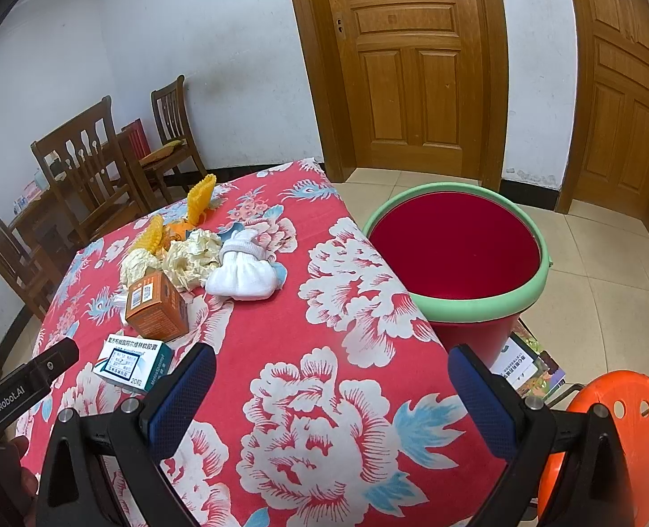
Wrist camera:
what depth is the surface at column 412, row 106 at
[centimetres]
129.4 centimetres

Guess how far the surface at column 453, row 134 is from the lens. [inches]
51.2 inches

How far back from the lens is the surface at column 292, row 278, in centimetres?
26.7 centimetres

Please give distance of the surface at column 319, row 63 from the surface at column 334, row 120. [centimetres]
34.7 centimetres

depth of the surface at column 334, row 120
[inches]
54.4 inches

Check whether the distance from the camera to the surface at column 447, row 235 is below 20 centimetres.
no

